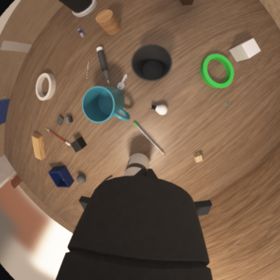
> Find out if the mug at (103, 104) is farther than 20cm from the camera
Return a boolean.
True
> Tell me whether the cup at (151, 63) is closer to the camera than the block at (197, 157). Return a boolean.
True
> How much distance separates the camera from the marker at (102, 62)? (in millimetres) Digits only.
285
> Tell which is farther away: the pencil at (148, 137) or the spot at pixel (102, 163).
spot at pixel (102, 163)
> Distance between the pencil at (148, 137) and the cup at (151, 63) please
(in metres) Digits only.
0.211
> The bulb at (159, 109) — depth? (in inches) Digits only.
12.1
